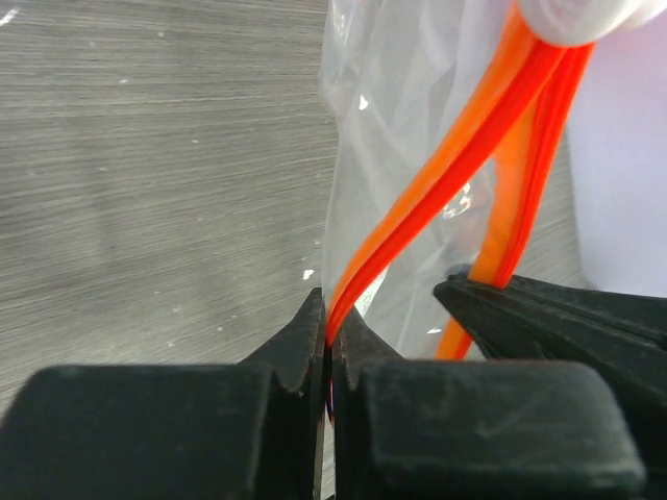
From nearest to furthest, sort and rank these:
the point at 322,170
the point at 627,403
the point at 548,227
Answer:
the point at 627,403 < the point at 322,170 < the point at 548,227

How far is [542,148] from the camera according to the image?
0.350 feet

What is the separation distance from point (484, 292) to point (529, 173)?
4.8cm

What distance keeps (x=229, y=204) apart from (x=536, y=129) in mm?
228

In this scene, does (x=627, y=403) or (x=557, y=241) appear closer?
(x=627, y=403)

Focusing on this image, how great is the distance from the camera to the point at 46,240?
0.744ft

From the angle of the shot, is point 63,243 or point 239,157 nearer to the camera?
point 63,243

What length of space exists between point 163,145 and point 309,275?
0.145 m

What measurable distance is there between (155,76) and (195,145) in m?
0.049

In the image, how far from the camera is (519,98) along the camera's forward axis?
0.085 metres

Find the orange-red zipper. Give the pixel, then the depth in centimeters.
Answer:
(459, 156), 9.4 centimeters

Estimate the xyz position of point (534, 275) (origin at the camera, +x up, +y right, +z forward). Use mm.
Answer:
(-32, 276, 560)

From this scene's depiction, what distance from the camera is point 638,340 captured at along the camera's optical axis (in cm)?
12.2

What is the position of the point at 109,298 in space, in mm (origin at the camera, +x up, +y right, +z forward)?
(-28, -135, 246)

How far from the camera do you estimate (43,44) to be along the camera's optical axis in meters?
0.227

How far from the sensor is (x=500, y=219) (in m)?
0.129

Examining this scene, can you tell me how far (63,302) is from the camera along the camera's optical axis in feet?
0.758

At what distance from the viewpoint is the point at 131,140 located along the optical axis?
25.4 centimetres
